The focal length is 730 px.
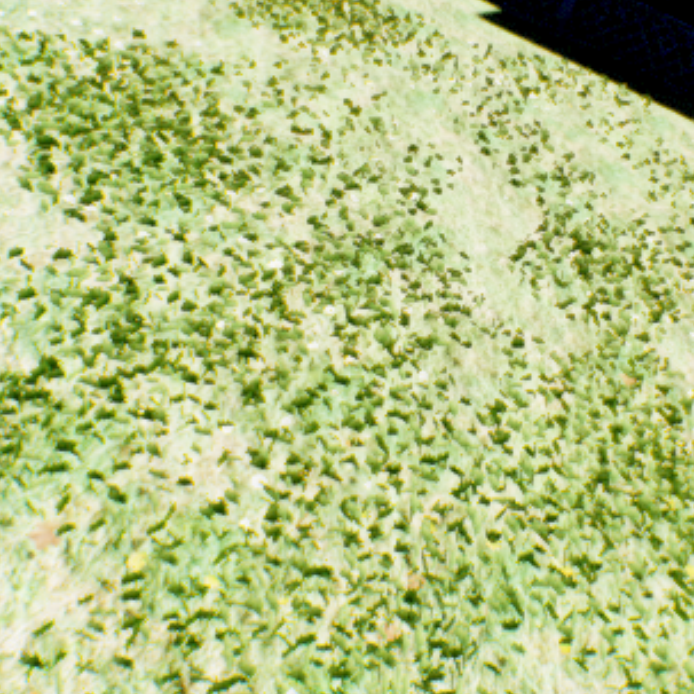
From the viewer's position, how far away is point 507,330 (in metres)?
5.58

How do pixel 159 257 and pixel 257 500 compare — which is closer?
pixel 257 500

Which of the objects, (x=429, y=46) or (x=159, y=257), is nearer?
(x=159, y=257)

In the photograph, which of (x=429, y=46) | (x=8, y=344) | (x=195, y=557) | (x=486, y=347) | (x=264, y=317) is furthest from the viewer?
(x=429, y=46)

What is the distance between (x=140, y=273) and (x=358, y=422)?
1.76 meters

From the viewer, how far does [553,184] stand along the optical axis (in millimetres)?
7407

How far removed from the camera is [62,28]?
6.94 metres

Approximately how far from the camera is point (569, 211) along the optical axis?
279 inches

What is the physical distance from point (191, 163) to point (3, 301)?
1.87m

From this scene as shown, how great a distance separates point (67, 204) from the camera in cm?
534

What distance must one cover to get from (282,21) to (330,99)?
5.75ft

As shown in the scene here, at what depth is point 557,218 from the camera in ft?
22.8

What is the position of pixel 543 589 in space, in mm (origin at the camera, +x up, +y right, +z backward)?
(-1312, 1123, -4218)

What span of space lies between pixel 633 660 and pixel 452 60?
7.46 m

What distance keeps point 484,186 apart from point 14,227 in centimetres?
409

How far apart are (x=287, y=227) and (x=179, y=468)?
2276 mm

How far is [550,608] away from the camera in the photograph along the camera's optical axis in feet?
13.5

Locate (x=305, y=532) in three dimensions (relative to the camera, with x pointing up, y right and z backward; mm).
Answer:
(-907, -168, -4065)

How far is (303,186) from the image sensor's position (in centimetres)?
614

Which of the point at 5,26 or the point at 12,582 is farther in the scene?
the point at 5,26

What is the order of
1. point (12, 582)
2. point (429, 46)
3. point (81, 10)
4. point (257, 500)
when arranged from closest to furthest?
point (12, 582) < point (257, 500) < point (81, 10) < point (429, 46)

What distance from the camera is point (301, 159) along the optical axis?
6539 millimetres

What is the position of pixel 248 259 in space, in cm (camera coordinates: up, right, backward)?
(65, -65, -531)
